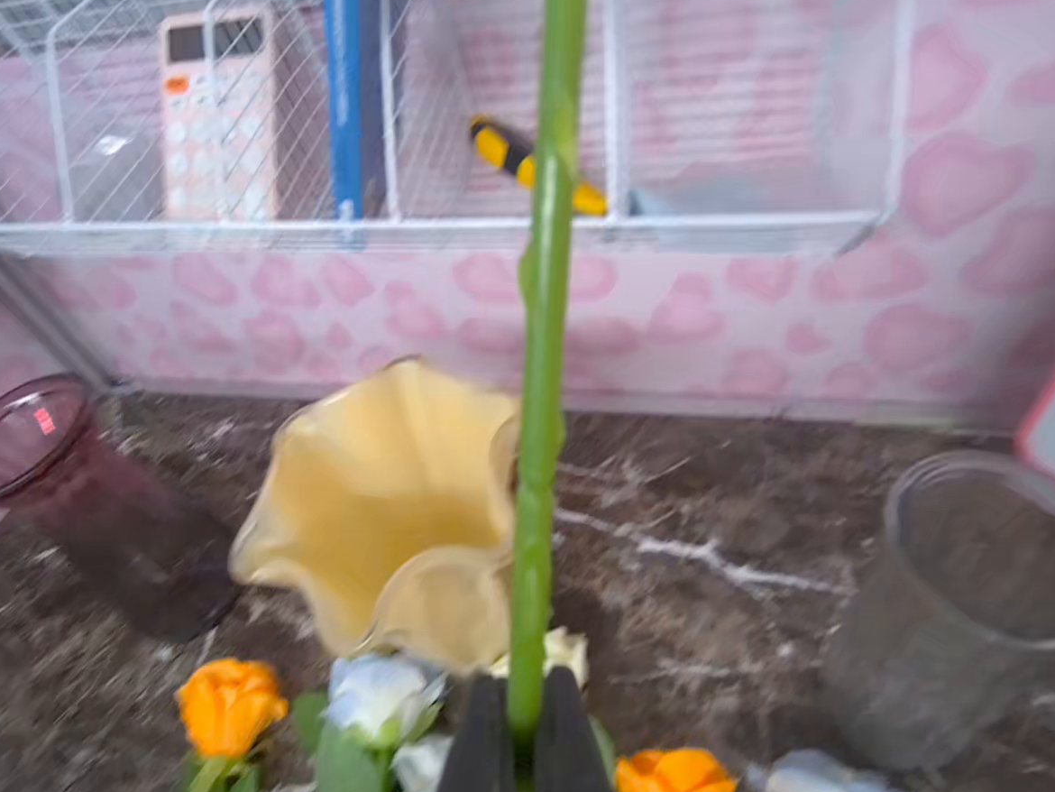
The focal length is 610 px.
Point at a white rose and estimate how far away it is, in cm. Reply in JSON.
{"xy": [385, 690], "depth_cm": 39.3}
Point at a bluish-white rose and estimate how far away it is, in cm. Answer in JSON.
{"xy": [421, 758], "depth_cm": 37.0}
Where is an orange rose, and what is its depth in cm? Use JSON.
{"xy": [229, 697], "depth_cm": 42.8}
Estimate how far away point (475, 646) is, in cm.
36.2
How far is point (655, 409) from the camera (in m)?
0.571
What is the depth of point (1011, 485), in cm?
26.7
